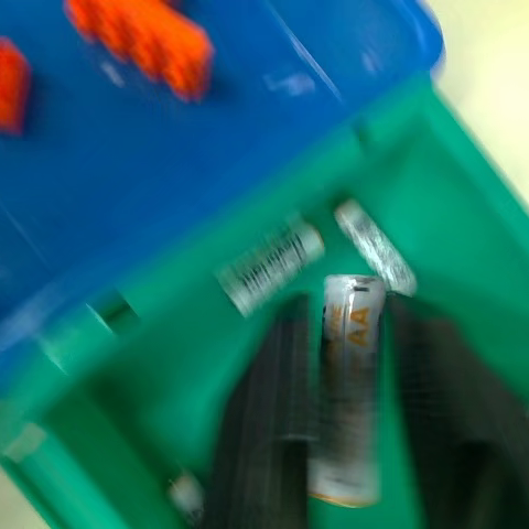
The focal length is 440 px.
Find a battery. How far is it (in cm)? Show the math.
Pixel: (347, 388)
Endpoints: (343, 505), (350, 274)
Apparent size = √((350 - 343)² + (505 - 274)²) = 231 px
Actual size ≈ 4.9 cm
Depth = focal length × actual size / apparent size = 440 × 4.9 / 231 = 9.3 cm
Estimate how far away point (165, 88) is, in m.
0.198
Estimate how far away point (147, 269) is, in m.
0.110
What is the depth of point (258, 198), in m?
0.123
